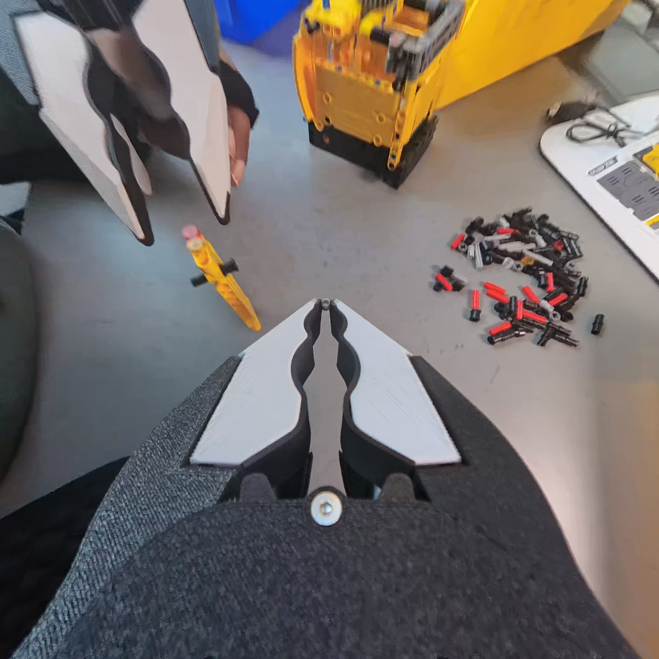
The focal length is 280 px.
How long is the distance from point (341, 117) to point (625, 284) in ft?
0.86

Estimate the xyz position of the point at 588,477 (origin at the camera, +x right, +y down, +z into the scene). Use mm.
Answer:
(161, 92, 172)

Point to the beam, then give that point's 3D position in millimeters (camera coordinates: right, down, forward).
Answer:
(222, 285), at (-58, -24, 149)

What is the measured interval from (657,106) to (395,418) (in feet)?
1.46

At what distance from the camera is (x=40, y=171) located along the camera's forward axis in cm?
26.0

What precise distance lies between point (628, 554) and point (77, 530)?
12.18 inches

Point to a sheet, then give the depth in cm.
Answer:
[624,178], 24.1 cm

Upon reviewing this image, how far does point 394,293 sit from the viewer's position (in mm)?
220

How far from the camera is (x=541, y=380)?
19.3 cm

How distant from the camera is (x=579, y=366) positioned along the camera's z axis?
0.643 ft

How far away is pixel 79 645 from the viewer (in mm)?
37

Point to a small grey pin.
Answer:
(325, 304)

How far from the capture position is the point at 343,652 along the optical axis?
1.45 inches

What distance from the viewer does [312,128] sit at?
261 millimetres

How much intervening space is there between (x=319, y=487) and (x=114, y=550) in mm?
134

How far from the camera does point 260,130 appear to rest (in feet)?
0.94

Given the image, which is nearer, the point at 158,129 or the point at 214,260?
the point at 214,260

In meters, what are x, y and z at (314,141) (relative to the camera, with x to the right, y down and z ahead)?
(-0.015, -0.185, 0.272)

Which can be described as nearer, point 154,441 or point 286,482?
point 154,441

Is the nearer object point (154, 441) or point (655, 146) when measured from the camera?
point (154, 441)
